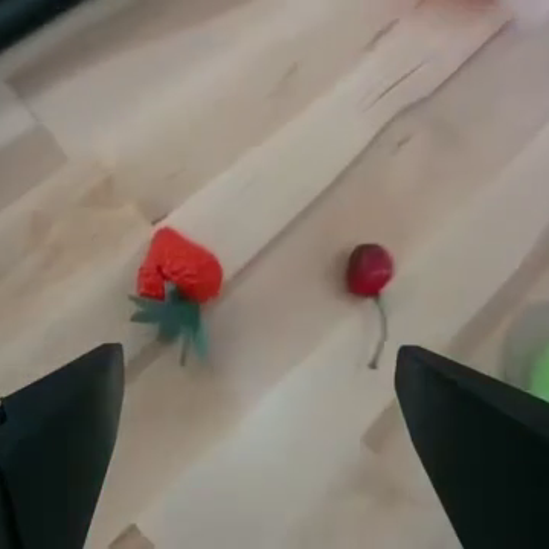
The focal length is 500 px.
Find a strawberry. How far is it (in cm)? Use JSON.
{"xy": [180, 272], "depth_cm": 18.4}
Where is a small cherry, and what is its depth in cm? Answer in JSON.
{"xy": [371, 260], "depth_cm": 21.7}
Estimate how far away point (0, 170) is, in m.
0.201
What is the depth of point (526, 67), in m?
0.270
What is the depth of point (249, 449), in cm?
21.3
